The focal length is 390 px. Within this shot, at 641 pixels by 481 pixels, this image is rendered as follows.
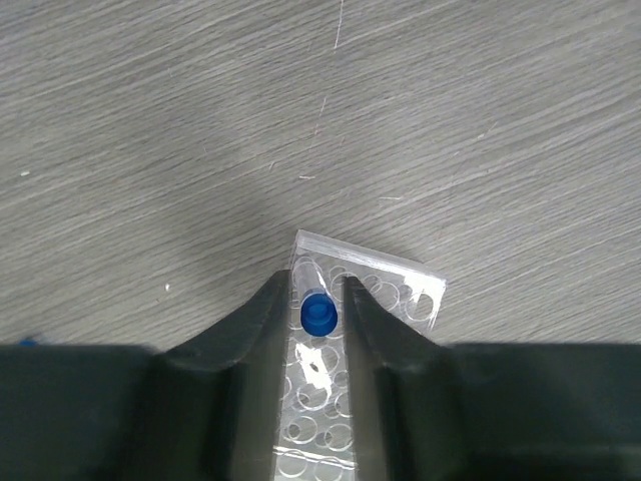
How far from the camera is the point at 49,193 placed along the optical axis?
200mm

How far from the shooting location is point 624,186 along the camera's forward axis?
225 mm

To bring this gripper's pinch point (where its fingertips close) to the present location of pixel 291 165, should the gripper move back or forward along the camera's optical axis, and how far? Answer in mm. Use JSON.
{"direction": "forward", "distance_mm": 59}

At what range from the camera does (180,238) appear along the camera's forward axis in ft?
0.683

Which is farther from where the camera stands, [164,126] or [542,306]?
[542,306]

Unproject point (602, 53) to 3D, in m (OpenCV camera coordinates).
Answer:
(0.155, -0.103, 0.214)

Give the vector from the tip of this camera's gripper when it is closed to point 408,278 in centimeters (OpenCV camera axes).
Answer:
(4.5, 0.1, 4.2)

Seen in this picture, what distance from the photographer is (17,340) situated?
20.8cm

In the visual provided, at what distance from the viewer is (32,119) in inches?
7.66

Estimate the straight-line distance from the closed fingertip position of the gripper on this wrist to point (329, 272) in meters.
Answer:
0.042

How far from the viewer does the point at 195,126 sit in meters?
0.201

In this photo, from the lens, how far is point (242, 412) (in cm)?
6.5

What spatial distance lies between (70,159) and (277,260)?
11.8cm

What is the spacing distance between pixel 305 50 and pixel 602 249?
0.204 meters

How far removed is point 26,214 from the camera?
20.0 cm

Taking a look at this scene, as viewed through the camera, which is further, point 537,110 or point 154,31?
point 537,110

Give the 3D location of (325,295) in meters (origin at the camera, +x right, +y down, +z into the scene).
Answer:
(0.001, 0.019, 0.135)

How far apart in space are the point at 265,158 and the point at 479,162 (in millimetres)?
117

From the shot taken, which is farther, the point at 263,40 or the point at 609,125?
the point at 609,125

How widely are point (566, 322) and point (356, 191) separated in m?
0.150

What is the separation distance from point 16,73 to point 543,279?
30.2 centimetres

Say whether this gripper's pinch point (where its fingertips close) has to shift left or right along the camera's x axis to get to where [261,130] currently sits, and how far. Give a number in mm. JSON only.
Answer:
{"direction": "left", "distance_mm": 29}

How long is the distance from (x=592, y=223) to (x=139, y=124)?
0.257m

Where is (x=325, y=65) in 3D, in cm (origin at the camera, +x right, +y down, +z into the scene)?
(0.2, -9.1, 20.3)

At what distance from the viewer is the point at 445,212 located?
218 millimetres
